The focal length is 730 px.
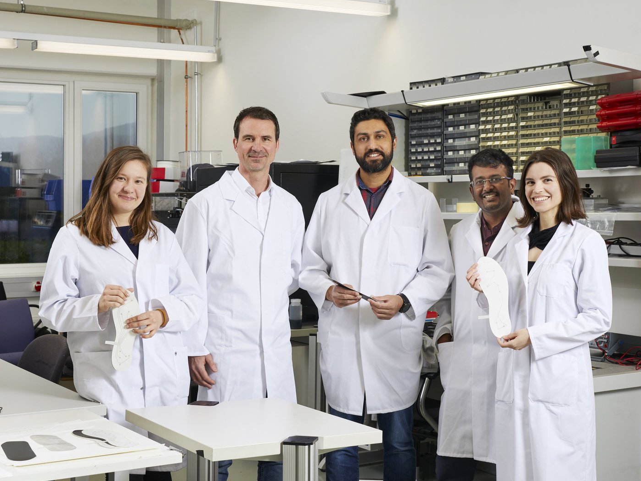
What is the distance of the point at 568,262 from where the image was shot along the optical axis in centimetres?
219

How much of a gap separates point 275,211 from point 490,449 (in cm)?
110

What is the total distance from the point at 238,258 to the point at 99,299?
604 mm

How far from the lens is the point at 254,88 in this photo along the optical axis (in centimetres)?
586

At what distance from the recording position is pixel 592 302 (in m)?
2.16

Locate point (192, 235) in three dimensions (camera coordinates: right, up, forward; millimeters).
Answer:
(-452, 18, 2569)

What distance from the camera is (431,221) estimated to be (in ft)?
8.80

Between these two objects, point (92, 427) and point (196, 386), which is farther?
point (196, 386)

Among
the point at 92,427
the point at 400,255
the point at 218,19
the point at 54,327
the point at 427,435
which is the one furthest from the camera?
the point at 218,19

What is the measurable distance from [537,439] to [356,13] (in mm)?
2813

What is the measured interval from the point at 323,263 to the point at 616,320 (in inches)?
52.9

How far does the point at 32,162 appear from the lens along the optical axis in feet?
22.5

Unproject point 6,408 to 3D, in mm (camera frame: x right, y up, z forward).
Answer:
(-930, -497, 2140)

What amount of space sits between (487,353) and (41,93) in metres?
5.78

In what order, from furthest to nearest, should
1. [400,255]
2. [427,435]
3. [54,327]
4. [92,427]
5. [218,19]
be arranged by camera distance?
[218,19], [427,435], [400,255], [54,327], [92,427]

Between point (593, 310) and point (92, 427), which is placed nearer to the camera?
point (92, 427)

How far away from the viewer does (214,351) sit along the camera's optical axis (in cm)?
252

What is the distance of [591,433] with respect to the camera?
7.20 ft

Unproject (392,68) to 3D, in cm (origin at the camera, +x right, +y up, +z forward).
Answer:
(44, 105, 447)

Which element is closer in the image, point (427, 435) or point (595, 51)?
point (595, 51)

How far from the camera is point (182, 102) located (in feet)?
22.9

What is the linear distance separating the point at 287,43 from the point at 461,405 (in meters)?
3.65

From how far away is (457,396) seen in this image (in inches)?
98.7
